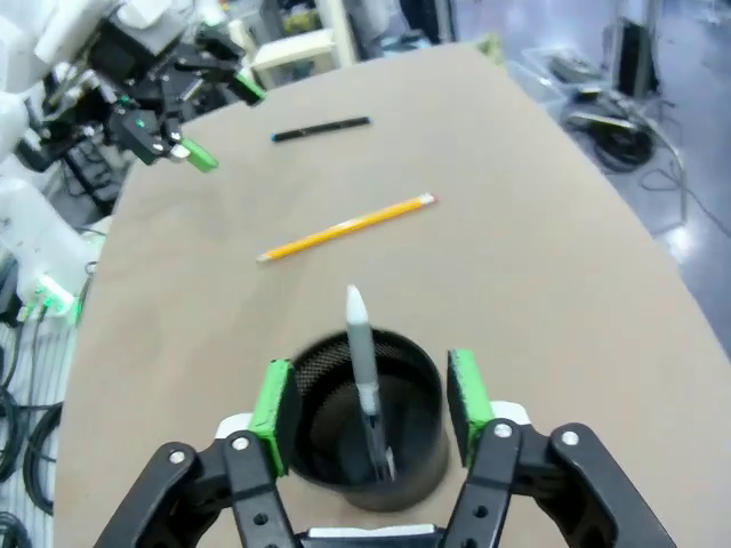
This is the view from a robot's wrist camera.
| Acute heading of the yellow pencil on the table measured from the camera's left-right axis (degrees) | 17 |
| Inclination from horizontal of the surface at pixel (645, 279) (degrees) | 0 |
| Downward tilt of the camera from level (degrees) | 50 |
